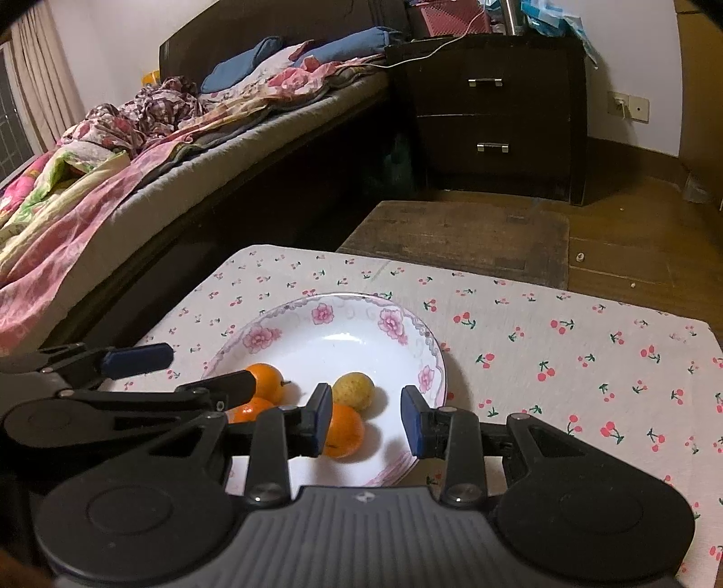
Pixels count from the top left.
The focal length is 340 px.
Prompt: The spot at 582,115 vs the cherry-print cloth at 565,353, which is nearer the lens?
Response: cherry-print cloth at 565,353

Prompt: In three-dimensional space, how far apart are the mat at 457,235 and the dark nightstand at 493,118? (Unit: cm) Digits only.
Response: 63.4

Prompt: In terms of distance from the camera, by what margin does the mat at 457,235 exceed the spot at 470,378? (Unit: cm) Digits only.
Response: 15.6

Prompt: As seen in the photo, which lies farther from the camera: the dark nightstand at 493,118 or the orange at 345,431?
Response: dark nightstand

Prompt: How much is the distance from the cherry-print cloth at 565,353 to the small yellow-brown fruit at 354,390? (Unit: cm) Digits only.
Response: 15.7

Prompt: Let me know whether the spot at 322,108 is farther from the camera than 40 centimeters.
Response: Yes.

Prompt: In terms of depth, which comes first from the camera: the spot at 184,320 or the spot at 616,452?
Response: spot at 616,452

